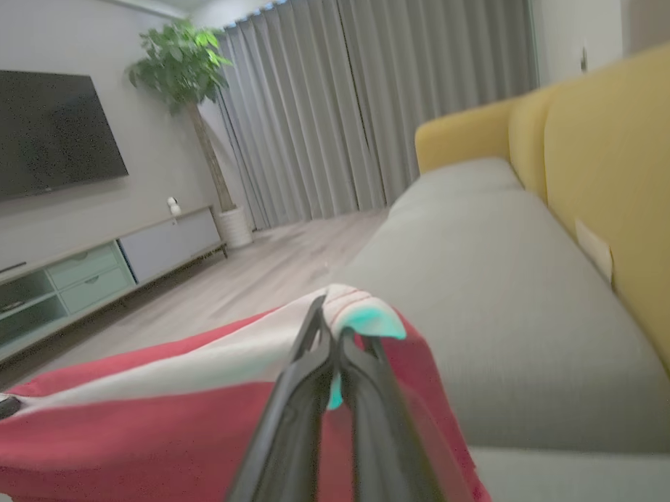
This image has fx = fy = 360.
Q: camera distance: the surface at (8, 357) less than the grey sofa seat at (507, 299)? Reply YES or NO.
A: NO
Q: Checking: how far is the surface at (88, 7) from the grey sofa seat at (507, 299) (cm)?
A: I get 364.1 cm.
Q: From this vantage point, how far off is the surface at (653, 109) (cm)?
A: I'd estimate 46.5 cm.
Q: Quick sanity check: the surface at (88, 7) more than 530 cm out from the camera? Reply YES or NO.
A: NO
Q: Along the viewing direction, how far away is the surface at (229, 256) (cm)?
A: The surface at (229, 256) sits about 330.3 cm away.
